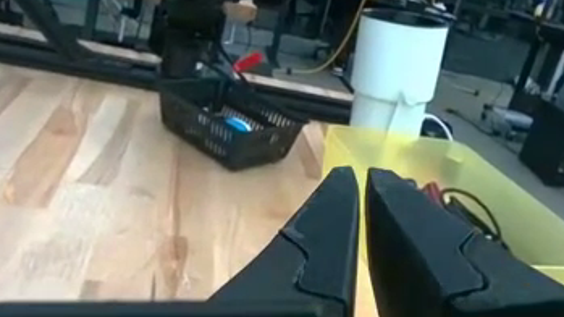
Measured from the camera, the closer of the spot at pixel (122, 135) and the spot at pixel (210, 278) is the spot at pixel (210, 278).
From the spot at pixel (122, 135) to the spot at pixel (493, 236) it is 41.2 centimetres.
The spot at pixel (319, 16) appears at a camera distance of 421.8 centimetres.
